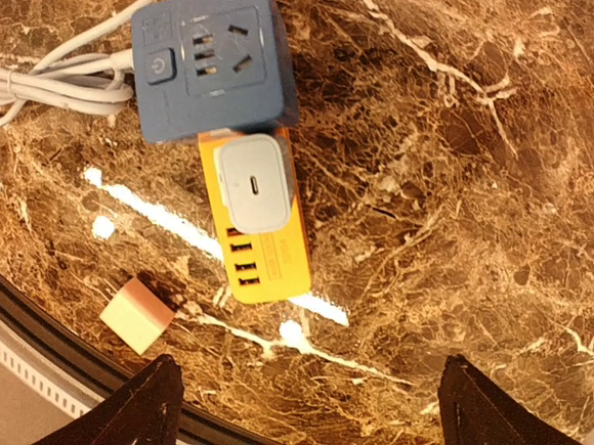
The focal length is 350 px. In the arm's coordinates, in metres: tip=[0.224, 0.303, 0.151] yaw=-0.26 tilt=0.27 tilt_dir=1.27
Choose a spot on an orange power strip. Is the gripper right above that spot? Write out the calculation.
Orange power strip: at (266, 265)
Spot straight below the gripper: (310, 256)
Offset right in the image: about -0.025 m
Offset up in the image: about -0.006 m
Image right, in the arm's axes = (cos(yaw), sin(yaw)) = (cos(-0.26), sin(-0.26)) = (0.966, -0.257)
Image up, in the arm's axes = (-sin(yaw), cos(yaw)) = (0.257, 0.966)
Move = offset right * image right + offset up * image up = -0.025 * (0.966, -0.257) + (-0.006) * (0.257, 0.966) = (-0.026, 0.001) m
Target = tip + move = (0.224, 0.303) + (-0.026, 0.001) = (0.198, 0.304) m
Distance to move = sqrt((-0.026)^2 + 0.001^2) = 0.026 m
Lined up (within 0.02 m)? 0.026 >= 0.02, so no
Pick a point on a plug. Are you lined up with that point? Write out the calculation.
Plug: at (214, 69)
Spot straight below the gripper: (310, 256)
Offset right in the image: about -0.037 m
Offset up in the image: about 0.095 m
Image right, in the arm's axes = (cos(yaw), sin(yaw)) = (cos(-0.26), sin(-0.26)) = (0.966, -0.257)
Image up, in the arm's axes = (-sin(yaw), cos(yaw)) = (0.257, 0.966)
Move = offset right * image right + offset up * image up = -0.037 * (0.966, -0.257) + 0.095 * (0.257, 0.966) = (-0.011, 0.101) m
Target = tip + move = (0.224, 0.303) + (-0.011, 0.101) = (0.213, 0.404) m
Distance to move = sqrt((-0.011)^2 + 0.101^2) = 0.102 m
Lined up (within 0.02 m)? 0.102 >= 0.02, so no
